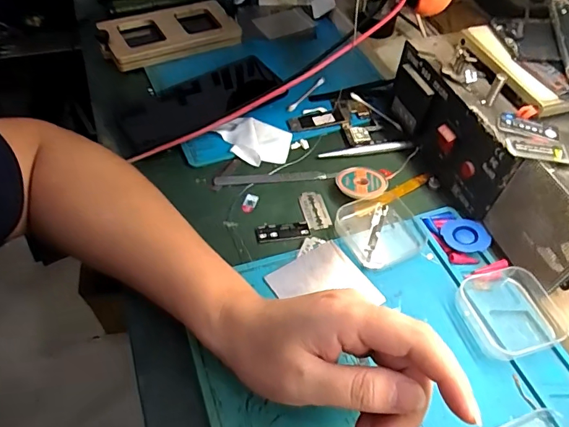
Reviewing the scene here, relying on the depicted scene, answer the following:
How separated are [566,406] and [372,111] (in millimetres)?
318

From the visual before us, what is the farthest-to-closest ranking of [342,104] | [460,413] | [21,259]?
[21,259] > [342,104] > [460,413]

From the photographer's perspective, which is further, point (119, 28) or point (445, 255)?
point (119, 28)

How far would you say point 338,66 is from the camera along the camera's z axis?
0.53 m

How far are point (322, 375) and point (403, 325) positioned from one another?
4.7cm

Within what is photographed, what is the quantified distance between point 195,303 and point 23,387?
0.98 m

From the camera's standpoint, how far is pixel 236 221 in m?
0.39

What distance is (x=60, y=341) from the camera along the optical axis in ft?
3.55

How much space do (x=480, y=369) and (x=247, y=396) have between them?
0.529 ft

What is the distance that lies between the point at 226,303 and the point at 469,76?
274 millimetres

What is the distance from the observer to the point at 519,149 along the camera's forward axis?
0.32 m

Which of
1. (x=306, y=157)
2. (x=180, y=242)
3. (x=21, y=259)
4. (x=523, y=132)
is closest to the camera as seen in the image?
(x=180, y=242)

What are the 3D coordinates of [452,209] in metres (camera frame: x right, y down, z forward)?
(0.147, -0.003, 0.392)

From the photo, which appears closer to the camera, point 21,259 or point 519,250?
point 519,250

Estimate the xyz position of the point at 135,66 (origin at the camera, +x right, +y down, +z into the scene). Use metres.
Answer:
(-0.167, -0.164, 0.510)

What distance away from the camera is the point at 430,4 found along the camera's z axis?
1.149 feet

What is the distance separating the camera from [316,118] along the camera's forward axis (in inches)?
18.46

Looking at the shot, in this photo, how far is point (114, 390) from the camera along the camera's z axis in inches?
38.41

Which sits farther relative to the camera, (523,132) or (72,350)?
(72,350)

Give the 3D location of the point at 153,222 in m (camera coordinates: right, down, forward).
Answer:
(-0.090, 0.006, 0.309)

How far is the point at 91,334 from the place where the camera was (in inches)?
42.93

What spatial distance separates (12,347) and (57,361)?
122mm

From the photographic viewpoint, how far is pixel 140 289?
0.31 m
